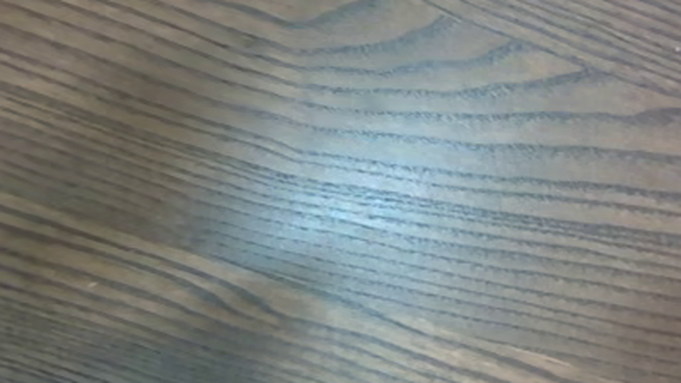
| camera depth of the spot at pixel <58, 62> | 20 centimeters |
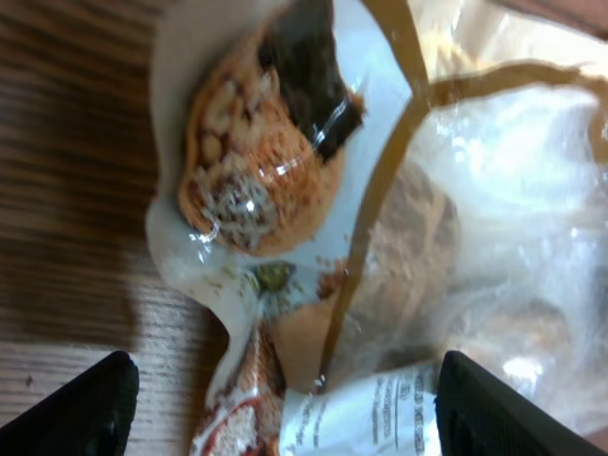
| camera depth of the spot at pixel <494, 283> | 10 centimeters |
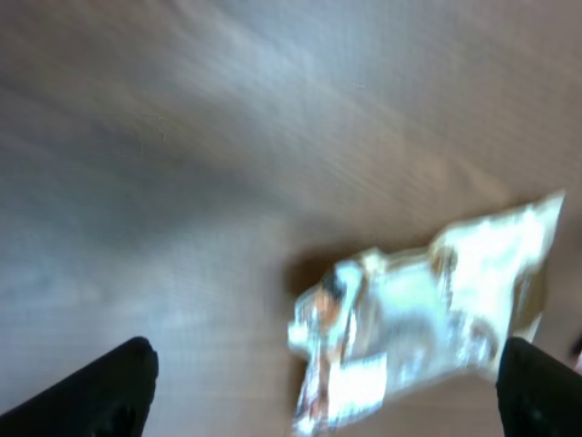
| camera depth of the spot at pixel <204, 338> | 25 centimeters |
